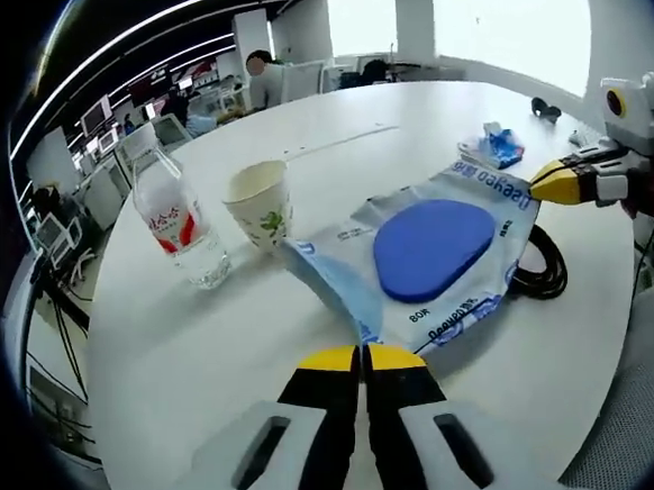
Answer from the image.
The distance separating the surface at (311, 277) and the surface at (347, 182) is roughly 22 cm.
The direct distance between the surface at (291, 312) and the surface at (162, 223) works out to 14 cm.
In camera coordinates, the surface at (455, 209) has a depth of 18 cm.
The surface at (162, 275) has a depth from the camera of 27 cm.
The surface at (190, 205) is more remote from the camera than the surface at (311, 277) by 3 cm.
